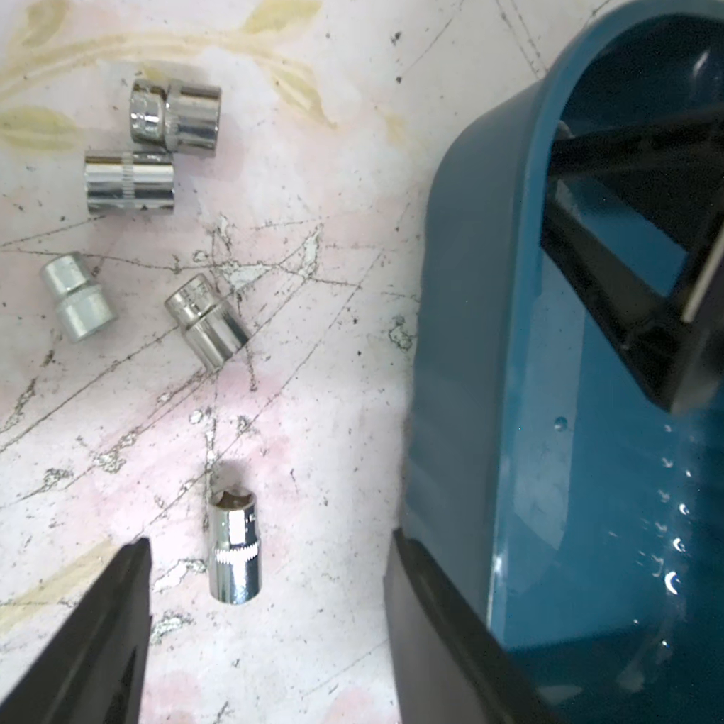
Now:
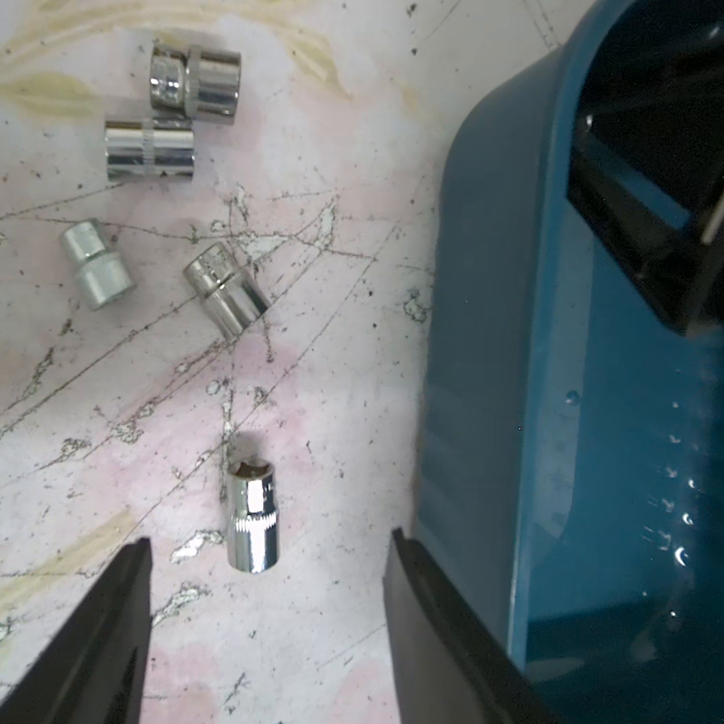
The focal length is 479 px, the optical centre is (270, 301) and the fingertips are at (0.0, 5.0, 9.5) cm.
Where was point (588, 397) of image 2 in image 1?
[580, 422]
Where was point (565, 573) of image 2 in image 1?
[554, 599]
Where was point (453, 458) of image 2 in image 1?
[432, 487]
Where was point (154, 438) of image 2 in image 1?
[136, 467]
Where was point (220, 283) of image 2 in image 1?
[202, 315]
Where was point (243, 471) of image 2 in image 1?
[225, 500]
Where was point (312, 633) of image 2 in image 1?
[296, 662]
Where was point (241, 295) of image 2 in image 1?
[222, 327]
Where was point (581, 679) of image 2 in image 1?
[569, 708]
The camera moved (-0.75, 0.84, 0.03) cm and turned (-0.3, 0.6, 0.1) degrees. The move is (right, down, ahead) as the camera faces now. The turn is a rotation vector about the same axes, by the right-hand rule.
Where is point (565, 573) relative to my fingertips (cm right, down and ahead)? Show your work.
In image 1: (554, 599)
Lens distortion: small, but non-square pixels can throw off triangulation
Depth by eye ≈ 20.3 cm
Right of the camera ≈ 12.6 cm
Down from the camera ≈ 10.8 cm
From the fingertips = (right, down, depth) - fingertips = (12.6, 10.8, 20.3) - (0.0, 5.0, 9.5) = (12.6, 5.8, 10.8) cm
Would closing now pinch that exact spot? no
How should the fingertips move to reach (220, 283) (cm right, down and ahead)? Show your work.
In image 1: (202, 315)
Lens distortion: small, but non-square pixels can throw off triangulation
Depth by eye ≈ 14.7 cm
Right of the camera = (x - centre x) * depth / focal length = (220 - 270) * 14.7 / 479 = -1.5 cm
Down from the camera = (y - centre y) * depth / focal length = (283 - 301) * 14.7 / 479 = -0.6 cm
From the fingertips = (right, down, depth) - fingertips = (-1.5, -0.6, 14.7) - (0.0, 5.0, 9.5) = (-1.5, -5.6, 5.2) cm
Would closing now pinch that exact spot? no
